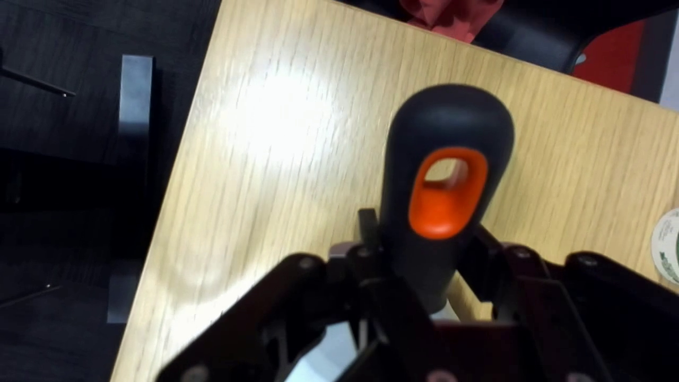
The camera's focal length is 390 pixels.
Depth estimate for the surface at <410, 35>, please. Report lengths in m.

0.291 meters.

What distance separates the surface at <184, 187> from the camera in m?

0.271 meters.

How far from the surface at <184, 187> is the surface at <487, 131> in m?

0.227 meters.

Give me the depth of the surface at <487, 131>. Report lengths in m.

0.099 meters.

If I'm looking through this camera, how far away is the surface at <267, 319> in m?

0.094 meters.

